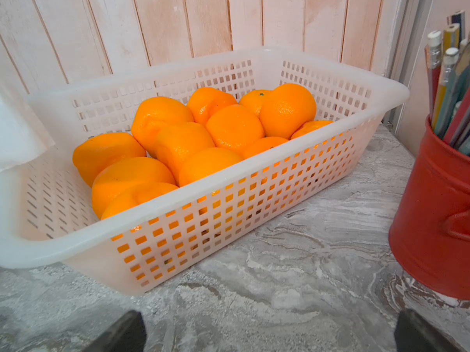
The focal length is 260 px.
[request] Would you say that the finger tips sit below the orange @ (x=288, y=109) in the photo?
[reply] yes
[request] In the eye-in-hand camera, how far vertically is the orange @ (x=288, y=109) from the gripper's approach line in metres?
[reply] up by 0.015
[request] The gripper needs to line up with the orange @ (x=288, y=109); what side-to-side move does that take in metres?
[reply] right by 0.017
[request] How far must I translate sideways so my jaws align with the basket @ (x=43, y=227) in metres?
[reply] left by 0.143
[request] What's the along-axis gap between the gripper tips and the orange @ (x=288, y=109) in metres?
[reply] 0.256
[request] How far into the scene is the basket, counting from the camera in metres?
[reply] 0.162
